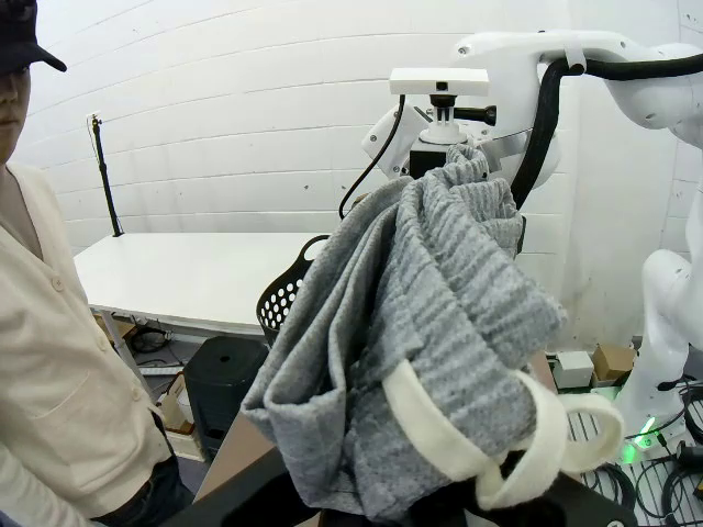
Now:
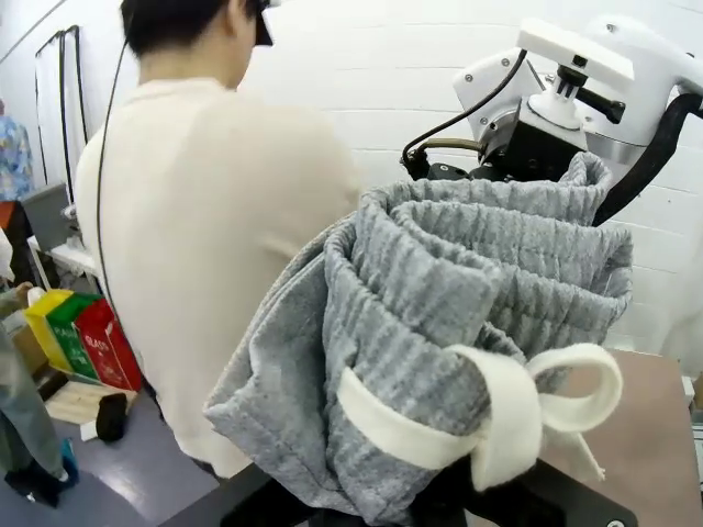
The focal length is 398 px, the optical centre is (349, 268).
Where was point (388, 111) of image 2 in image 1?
[239, 136]
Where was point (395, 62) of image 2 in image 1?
[242, 87]
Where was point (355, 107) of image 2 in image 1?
[209, 136]
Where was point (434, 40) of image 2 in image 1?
[277, 61]
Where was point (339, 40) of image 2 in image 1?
[191, 72]
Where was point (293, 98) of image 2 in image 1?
[153, 134]
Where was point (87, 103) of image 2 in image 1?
out of view
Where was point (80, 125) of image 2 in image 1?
out of view
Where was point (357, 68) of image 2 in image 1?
[208, 98]
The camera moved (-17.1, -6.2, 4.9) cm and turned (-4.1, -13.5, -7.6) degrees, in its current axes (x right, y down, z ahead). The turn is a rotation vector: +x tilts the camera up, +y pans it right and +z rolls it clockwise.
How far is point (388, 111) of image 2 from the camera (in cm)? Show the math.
Same point in image 1: (239, 136)
Lens distortion: too large to triangulate
Depth by eye ≈ 160.0 cm
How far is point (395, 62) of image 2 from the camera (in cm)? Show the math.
Same point in image 1: (242, 87)
Lens distortion: too large to triangulate
Depth by eye ≈ 148.0 cm
